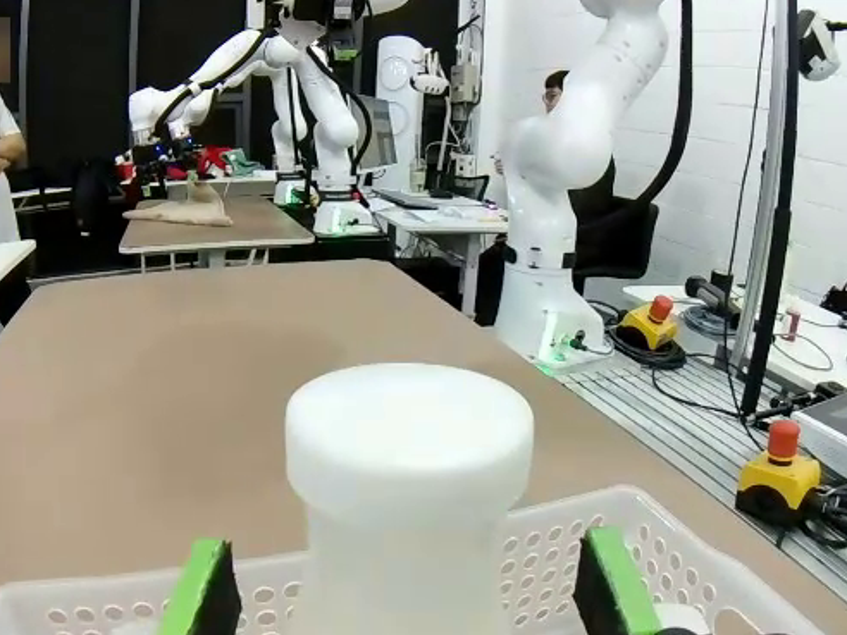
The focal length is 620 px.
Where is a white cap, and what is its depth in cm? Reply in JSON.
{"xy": [389, 443], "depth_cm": 10.9}
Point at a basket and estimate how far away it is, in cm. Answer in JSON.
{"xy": [64, 618], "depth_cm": 19.3}
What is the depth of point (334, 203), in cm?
198.6
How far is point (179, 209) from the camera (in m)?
2.266
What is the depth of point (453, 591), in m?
0.121
